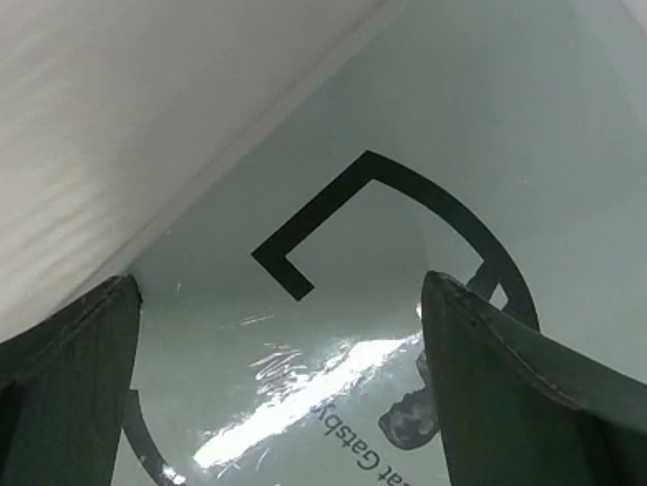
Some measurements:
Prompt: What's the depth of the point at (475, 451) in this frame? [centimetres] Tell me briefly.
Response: The point at (475, 451) lies at roughly 11.0 centimetres from the camera.

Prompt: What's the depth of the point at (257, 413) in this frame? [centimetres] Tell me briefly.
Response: The point at (257, 413) lies at roughly 15.6 centimetres from the camera.

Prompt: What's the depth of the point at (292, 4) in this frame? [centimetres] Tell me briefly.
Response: The point at (292, 4) lies at roughly 14.7 centimetres from the camera.

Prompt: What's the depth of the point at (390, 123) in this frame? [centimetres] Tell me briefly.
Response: The point at (390, 123) lies at roughly 14.5 centimetres from the camera.

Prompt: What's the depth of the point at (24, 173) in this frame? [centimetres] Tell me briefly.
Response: The point at (24, 173) lies at roughly 15.2 centimetres from the camera.

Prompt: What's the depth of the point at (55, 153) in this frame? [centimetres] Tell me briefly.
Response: The point at (55, 153) lies at roughly 15.2 centimetres from the camera.

